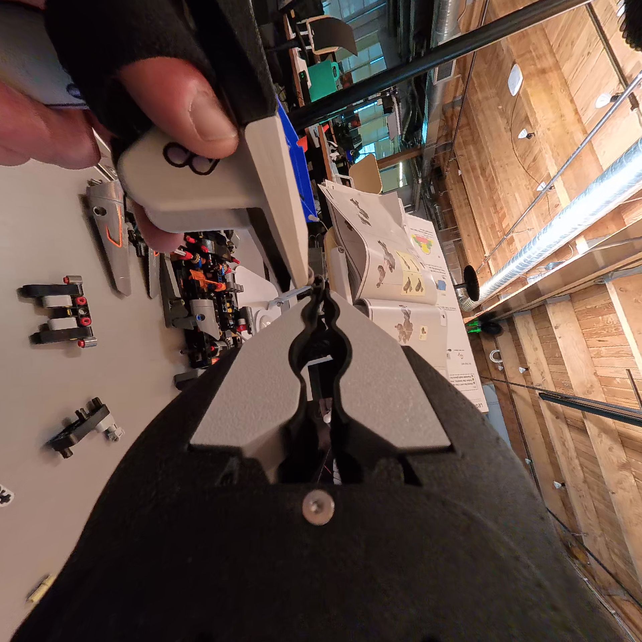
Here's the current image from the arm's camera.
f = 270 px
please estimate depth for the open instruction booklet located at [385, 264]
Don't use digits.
Forty-three centimetres
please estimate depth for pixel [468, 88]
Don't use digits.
Four hundred eighty-four centimetres
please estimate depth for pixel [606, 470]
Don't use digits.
Three hundred fifty centimetres
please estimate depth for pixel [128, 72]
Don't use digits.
Eight centimetres
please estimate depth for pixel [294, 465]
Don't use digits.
Fifty centimetres
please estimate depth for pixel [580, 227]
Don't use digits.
Two hundred thirty-nine centimetres
